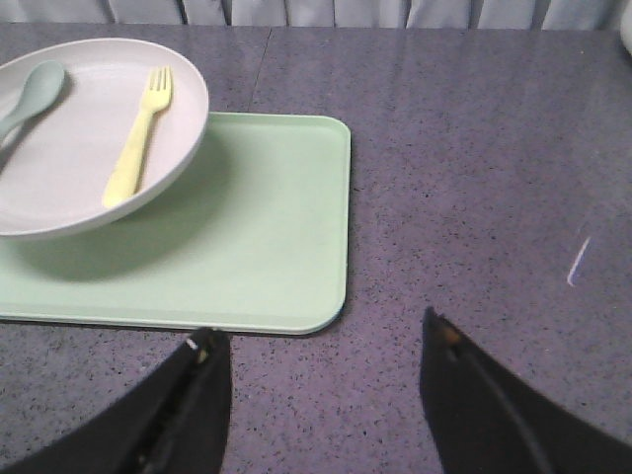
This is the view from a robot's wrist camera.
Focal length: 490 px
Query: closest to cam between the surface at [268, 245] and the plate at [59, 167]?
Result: The surface at [268, 245] is closer.
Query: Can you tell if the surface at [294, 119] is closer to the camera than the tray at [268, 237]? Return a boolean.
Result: false
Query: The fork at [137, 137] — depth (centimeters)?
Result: It's 44.4cm away.
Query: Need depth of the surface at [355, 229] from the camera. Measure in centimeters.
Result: That's 40.8cm.
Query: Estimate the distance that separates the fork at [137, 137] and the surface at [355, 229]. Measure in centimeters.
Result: About 21.5cm, straight-line.
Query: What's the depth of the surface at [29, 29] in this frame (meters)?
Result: Approximately 0.687m.
